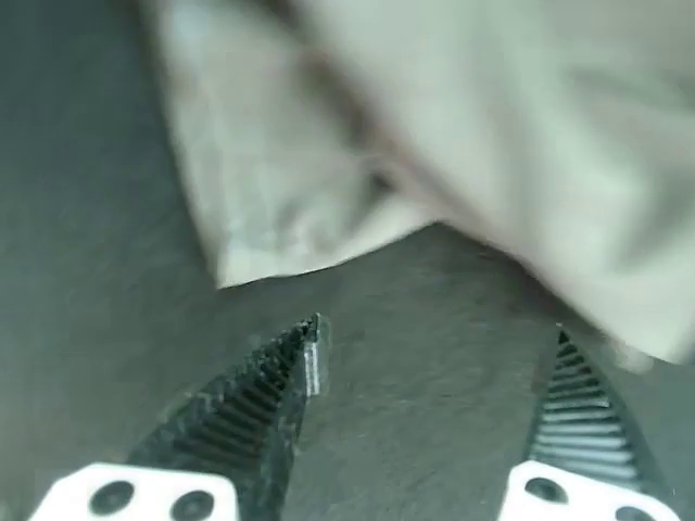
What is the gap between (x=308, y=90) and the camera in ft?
0.581

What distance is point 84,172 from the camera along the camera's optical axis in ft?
0.609

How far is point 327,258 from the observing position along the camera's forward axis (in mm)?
193

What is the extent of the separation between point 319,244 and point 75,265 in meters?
0.099

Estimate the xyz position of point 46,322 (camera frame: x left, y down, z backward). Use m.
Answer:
(0.125, 0.029, -0.209)

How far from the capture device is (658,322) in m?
0.193

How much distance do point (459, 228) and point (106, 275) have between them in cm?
14.2

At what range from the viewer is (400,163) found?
0.181 metres

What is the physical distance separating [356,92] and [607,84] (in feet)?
0.276

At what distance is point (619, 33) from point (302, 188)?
0.118 metres

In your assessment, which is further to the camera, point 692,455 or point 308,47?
point 692,455

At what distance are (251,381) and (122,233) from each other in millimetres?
117

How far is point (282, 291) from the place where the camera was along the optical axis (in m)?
0.200

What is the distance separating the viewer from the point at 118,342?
8.33 inches

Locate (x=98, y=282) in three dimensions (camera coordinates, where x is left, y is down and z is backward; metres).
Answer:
(0.099, 0.012, -0.202)

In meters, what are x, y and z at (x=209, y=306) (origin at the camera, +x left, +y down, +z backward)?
(0.055, 0.022, -0.204)

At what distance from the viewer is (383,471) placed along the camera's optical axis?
0.231m

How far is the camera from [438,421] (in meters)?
0.220

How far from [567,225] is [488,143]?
4.2cm
